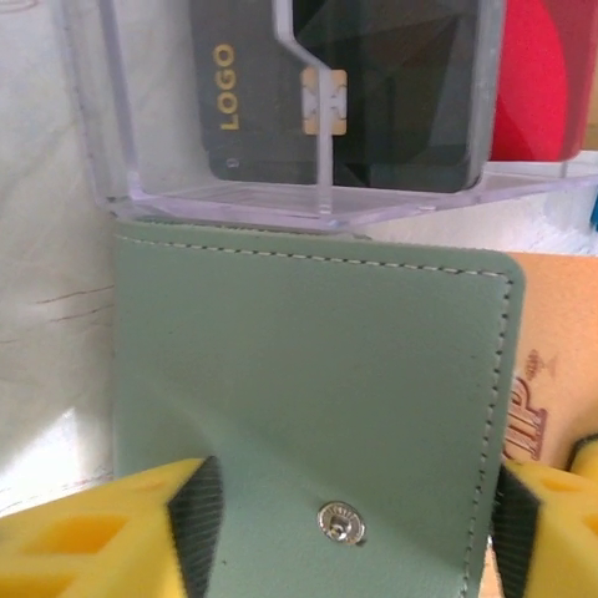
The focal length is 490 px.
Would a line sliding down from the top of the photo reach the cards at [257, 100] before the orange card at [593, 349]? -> yes
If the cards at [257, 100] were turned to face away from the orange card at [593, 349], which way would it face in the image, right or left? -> left
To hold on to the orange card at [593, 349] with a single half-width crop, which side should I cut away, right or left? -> left
